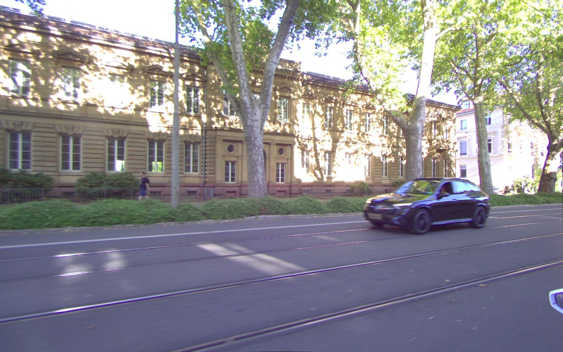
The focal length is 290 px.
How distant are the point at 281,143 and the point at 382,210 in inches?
636

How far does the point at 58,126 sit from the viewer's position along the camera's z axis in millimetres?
18034

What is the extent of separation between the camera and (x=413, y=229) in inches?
333

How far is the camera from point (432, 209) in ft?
28.7

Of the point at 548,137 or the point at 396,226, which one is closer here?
the point at 396,226

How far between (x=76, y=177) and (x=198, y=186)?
765 centimetres

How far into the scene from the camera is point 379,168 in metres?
30.6

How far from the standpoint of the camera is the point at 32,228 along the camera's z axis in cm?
781

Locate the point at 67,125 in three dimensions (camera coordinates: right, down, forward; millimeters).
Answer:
(-13677, -3161, 18233)

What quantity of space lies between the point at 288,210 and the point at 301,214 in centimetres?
79

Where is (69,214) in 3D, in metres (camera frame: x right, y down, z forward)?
(-6.77, 1.10, 9.13)

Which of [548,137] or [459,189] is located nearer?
[459,189]

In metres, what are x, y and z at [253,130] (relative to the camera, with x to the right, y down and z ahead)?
(-1.29, -1.93, 12.23)

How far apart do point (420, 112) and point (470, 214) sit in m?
8.64

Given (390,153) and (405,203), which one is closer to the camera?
(405,203)

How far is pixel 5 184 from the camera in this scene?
48.8 ft

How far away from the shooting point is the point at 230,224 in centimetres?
888

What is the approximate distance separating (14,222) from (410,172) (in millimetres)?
17684

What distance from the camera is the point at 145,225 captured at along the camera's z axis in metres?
8.55

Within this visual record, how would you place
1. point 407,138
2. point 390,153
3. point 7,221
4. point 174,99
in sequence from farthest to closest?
point 390,153, point 407,138, point 174,99, point 7,221

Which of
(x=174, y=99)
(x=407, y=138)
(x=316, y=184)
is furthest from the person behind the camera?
(x=316, y=184)

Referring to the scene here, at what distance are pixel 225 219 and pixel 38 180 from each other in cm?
1283

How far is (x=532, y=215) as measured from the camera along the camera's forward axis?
1244 cm
